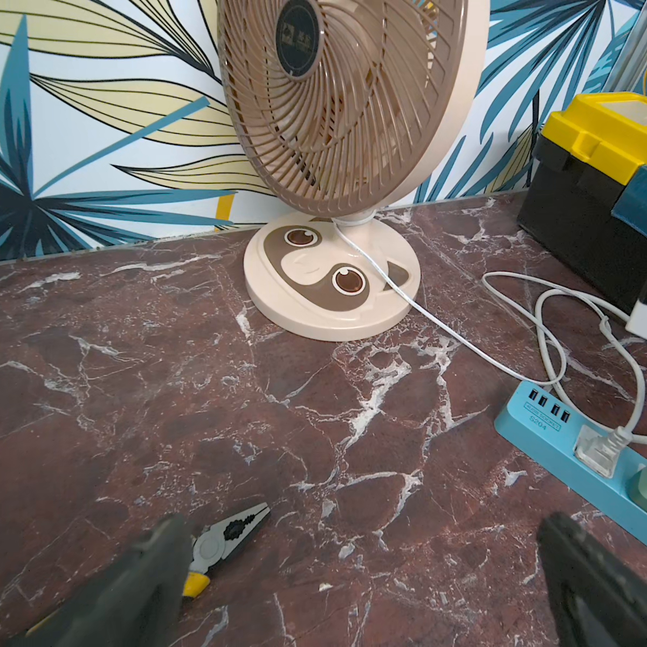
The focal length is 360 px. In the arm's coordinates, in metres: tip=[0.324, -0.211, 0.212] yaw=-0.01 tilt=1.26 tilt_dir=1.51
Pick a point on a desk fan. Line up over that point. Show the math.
Desk fan: pixel (351, 79)
Spot straight below the gripper: (317, 634)
Gap right in the image ~ -0.013 m (measured parallel to the ground, though from here the point appears right of the landing spot)
Gap up in the image ~ 0.255 m
Image right, in the arm's axes = (cos(yaw), sin(yaw)) = (cos(-0.01), sin(-0.01)) = (1.000, -0.010)
Image up, in the arm's axes = (-sin(yaw), cos(yaw)) = (0.010, 1.000)
Move = gap right * image right + gap up * image up = -0.013 * (1.000, -0.010) + 0.255 * (0.010, 1.000) = (-0.010, 0.255) m
New position = tip + move = (0.324, -0.211) + (-0.010, 0.255) = (0.314, 0.044) m
Distance to move = sqrt((-0.010)**2 + 0.255**2) = 0.255 m
Lined up before the move (within 0.02 m)? 0.255 >= 0.02, so no
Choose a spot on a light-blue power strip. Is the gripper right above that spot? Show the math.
Light-blue power strip: pixel (538, 423)
Spot straight below the gripper: (317, 634)
Gap right in the image ~ 0.184 m
Gap up in the image ~ 0.137 m
Image right, in the arm's axes = (cos(yaw), sin(yaw)) = (cos(-0.01), sin(-0.01)) = (1.000, -0.010)
Image up, in the arm's axes = (-sin(yaw), cos(yaw)) = (0.010, 1.000)
Move = gap right * image right + gap up * image up = 0.184 * (1.000, -0.010) + 0.137 * (0.010, 1.000) = (0.185, 0.135) m
New position = tip + move = (0.324, -0.211) + (0.185, 0.135) = (0.509, -0.076) m
Distance to move = sqrt(0.185**2 + 0.135**2) = 0.229 m
Lined up (within 0.02 m)? 0.229 >= 0.02, so no
